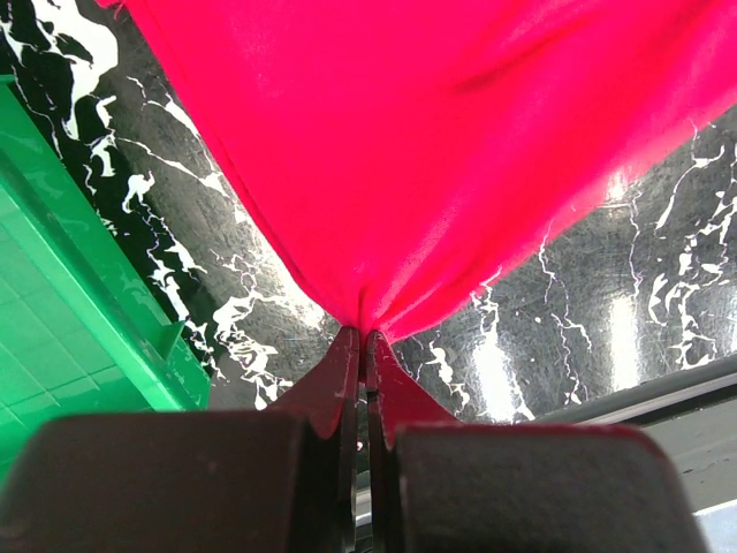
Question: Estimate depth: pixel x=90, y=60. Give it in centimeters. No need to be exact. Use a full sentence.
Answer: The camera sees pixel x=90, y=60 at a depth of 18 cm.

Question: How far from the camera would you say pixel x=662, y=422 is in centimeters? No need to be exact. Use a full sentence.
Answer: The range from the camera to pixel x=662, y=422 is 33 cm.

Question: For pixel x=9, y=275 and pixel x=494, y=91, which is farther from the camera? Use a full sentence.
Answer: Checking pixel x=9, y=275 against pixel x=494, y=91, the farther from the camera turns out to be pixel x=9, y=275.

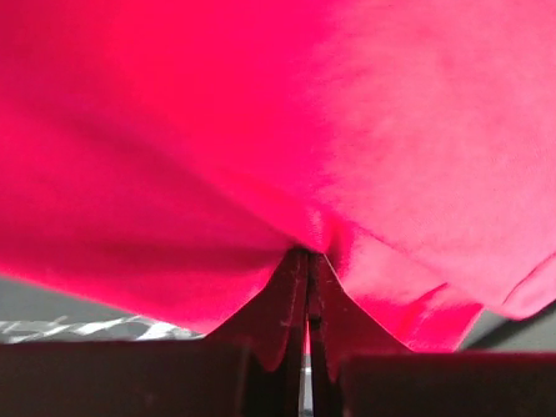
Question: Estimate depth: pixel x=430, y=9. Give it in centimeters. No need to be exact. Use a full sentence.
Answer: The camera sees pixel x=430, y=9 at a depth of 10 cm.

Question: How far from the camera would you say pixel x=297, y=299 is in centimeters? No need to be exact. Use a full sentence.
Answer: The range from the camera to pixel x=297, y=299 is 10 cm.

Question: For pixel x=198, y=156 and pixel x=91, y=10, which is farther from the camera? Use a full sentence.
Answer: Checking pixel x=198, y=156 against pixel x=91, y=10, the farther from the camera turns out to be pixel x=198, y=156.

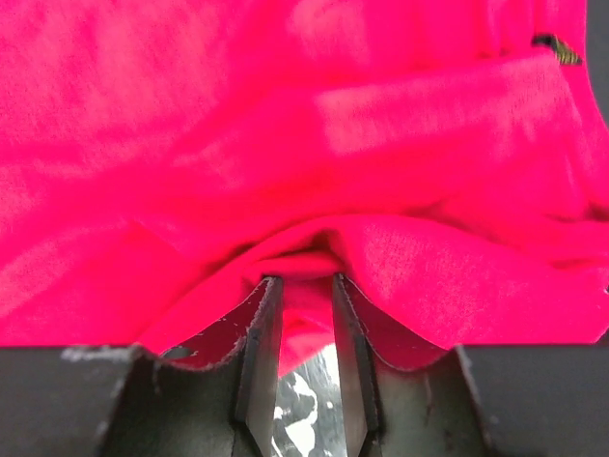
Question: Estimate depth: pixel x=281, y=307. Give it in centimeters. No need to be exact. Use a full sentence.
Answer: The camera sees pixel x=281, y=307 at a depth of 14 cm.

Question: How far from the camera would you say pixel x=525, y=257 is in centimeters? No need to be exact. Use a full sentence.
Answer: The range from the camera to pixel x=525, y=257 is 16 cm.

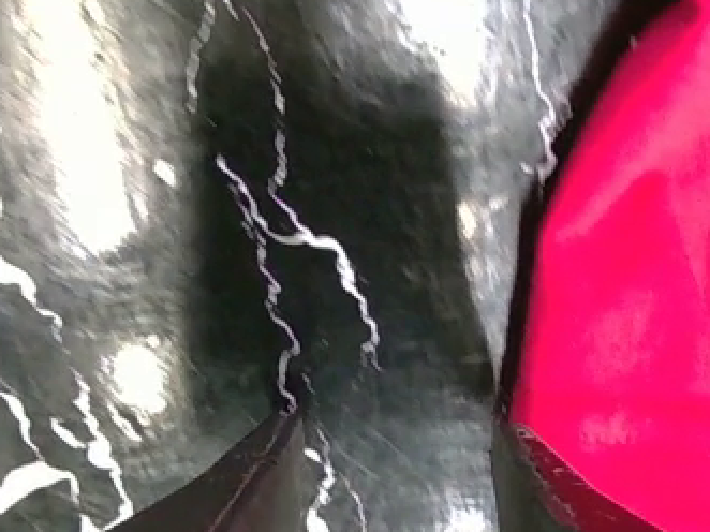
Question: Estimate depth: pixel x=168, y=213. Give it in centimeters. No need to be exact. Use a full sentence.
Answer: The camera sees pixel x=168, y=213 at a depth of 14 cm.

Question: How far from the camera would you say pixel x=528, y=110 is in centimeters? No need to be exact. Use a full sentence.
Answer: The range from the camera to pixel x=528, y=110 is 14 cm.

